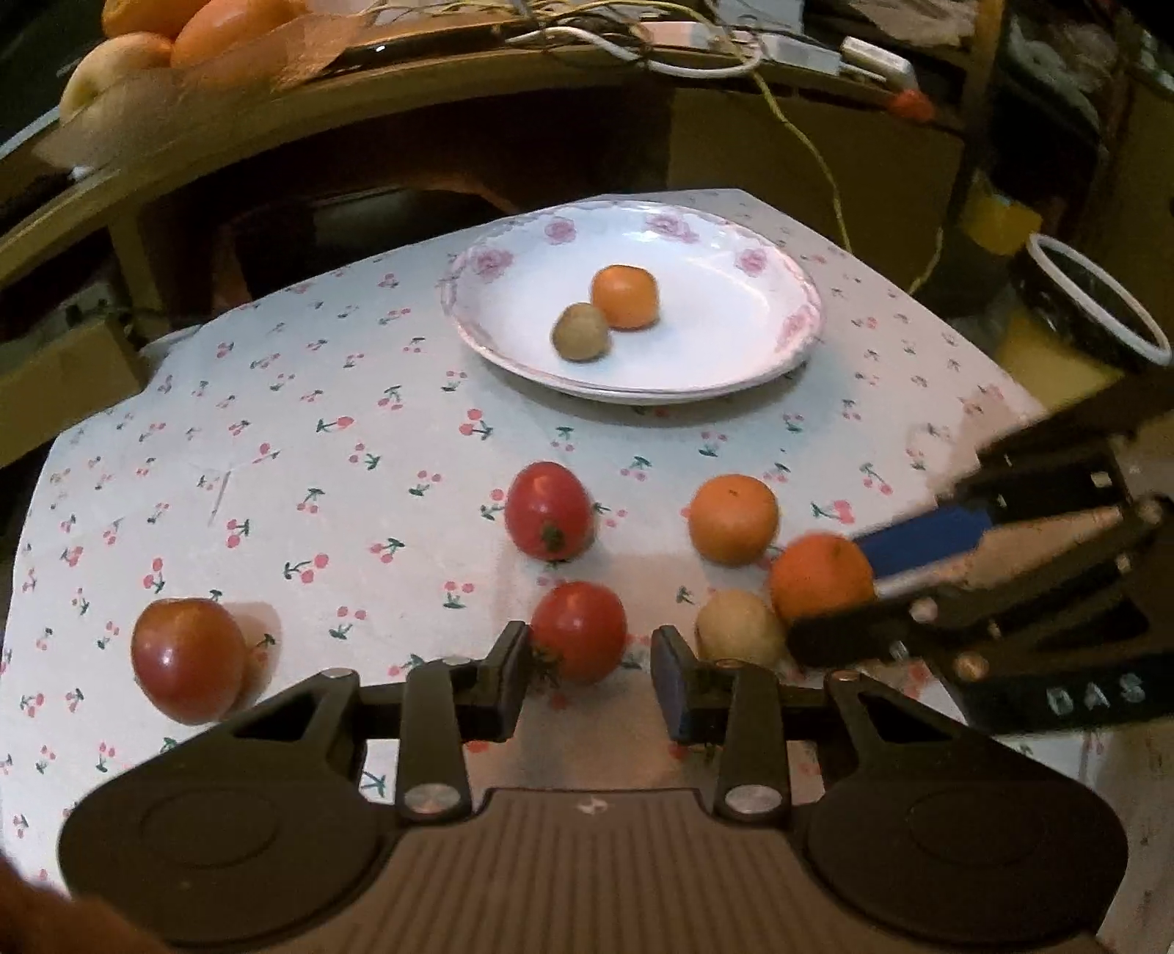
Q1. How wide is the kiwi, so I know how far to open the claw? Use centimetres. A rough figure will do.
A1. About 2 centimetres.

Q2. How wide is the tomato, so I know how far to open the claw? Use centimetres. A rough figure will do.
A2. About 3 centimetres.

Q3. how far away is the kiwi from the camera in this shot
Use centimetres. A rough figure will do.
A3. About 20 centimetres.

Q4. What is the true 3D distance from the tomato at [549, 509] to the kiwi at [580, 332]? Use centimetres. A rough figure will do.
A4. About 8 centimetres.

Q5. Is the tomato nearer the camera than the wooden desk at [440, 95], or is it the reverse?
A5. The tomato.

